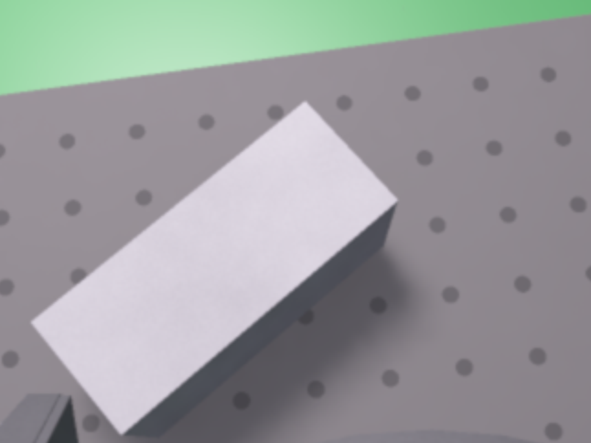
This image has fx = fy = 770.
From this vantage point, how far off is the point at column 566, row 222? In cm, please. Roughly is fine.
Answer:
I'd estimate 27 cm.
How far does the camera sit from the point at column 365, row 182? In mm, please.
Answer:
Maybe 224 mm.
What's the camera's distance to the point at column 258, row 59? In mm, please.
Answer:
The camera is 292 mm from the point at column 258, row 59.
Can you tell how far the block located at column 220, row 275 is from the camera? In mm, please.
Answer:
217 mm or so.
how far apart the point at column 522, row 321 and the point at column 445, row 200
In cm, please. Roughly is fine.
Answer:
Around 5 cm, point to point.
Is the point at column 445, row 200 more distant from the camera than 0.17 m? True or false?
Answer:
True.
